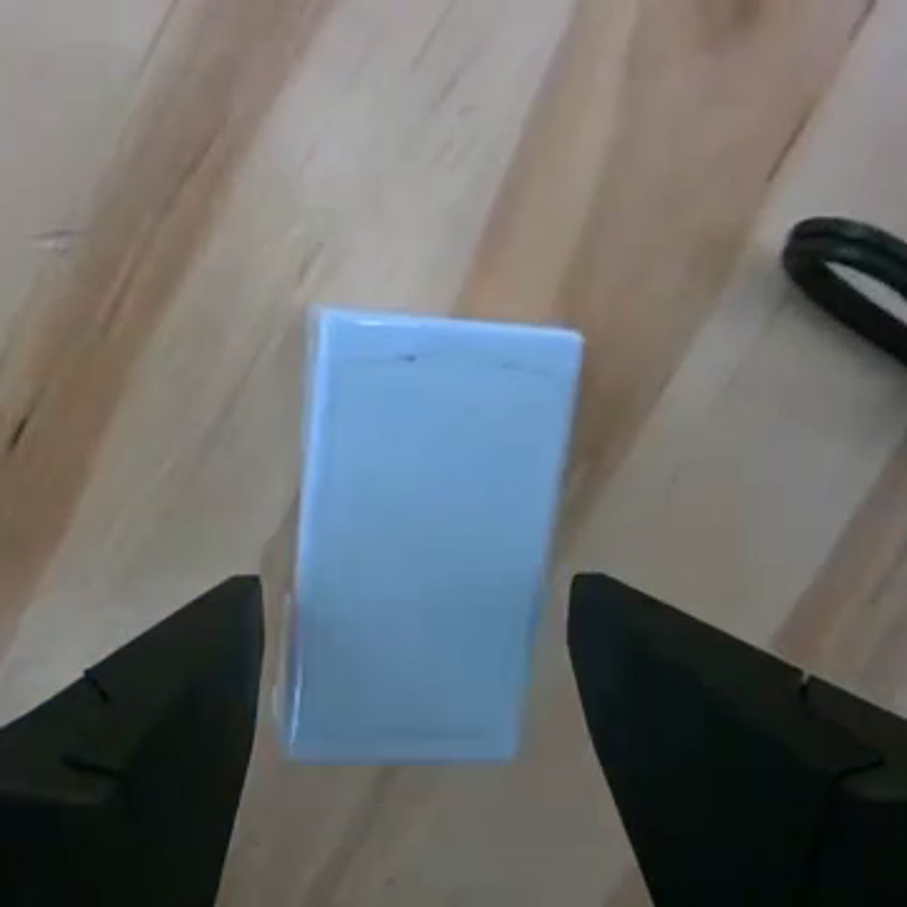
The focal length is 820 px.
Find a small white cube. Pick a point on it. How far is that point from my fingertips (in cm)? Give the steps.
Where the fingertips would meet: at (423, 604), depth ≈ 11.0 cm
Small white cube: at (437, 391), depth ≈ 10.1 cm
Forward = object depth - fingertip depth = 10.1 - 11.0 = -0.9 cm
Right of the fingertips ≈ 0.1 cm
Down from the fingertips ≈ -2.8 cm
Straight-line distance = √(forward² + right² + down²) = √((-0.9)² + 0.1² + (-2.8)²) = 2.9 cm
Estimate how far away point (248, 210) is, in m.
0.105
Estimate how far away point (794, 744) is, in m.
0.062
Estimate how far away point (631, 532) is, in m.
0.128
